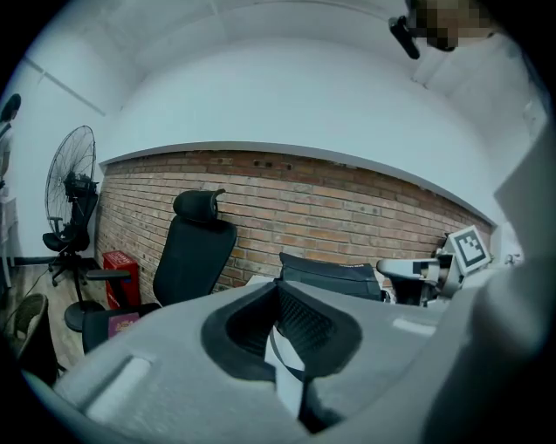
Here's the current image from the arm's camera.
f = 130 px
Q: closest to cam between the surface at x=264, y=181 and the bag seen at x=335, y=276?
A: Should be the bag seen at x=335, y=276.
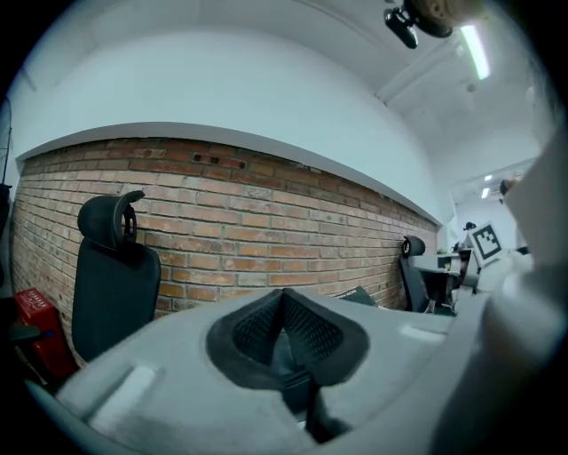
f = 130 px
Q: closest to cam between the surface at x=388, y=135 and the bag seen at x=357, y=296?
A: Should be the bag seen at x=357, y=296.
